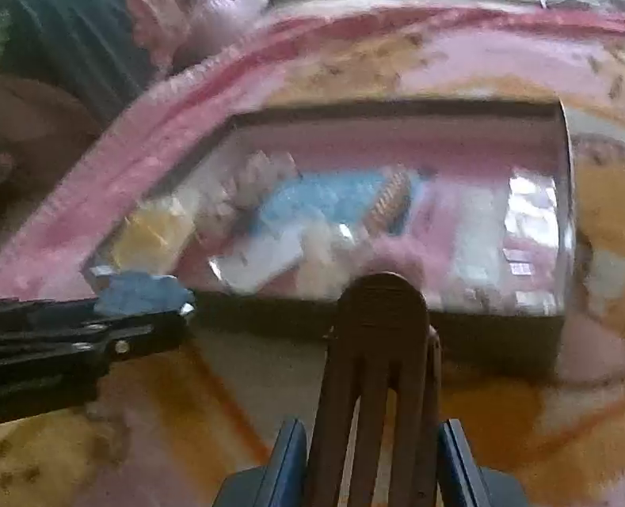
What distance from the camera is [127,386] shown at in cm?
26.3

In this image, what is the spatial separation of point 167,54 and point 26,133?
0.233m

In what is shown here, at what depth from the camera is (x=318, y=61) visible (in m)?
0.633

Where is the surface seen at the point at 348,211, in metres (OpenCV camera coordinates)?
(0.025, -0.029, 0.332)

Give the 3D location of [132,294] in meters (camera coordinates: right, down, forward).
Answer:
(-0.086, 0.018, 0.219)

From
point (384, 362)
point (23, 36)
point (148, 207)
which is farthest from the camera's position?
point (23, 36)

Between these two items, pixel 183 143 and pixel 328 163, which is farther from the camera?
pixel 183 143

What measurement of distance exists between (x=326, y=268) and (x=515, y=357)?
106mm

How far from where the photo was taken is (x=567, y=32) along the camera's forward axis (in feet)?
1.766

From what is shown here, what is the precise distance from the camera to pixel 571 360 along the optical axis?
20.4 cm

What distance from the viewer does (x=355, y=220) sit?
1.061ft

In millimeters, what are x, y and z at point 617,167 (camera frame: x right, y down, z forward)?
(224, -72, 308)

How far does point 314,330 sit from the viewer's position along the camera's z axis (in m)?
0.244

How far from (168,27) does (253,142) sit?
314 mm

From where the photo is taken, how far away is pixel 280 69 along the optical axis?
25.46 inches

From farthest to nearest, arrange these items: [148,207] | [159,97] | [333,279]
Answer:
[159,97] → [148,207] → [333,279]

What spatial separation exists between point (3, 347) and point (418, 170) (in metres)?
0.297

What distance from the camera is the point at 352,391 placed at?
11.5 centimetres

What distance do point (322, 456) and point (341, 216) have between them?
0.238 meters

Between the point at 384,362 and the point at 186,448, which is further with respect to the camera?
the point at 186,448

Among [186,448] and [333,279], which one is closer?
[186,448]

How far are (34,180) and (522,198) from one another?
0.667m

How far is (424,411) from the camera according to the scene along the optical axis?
11.0 centimetres
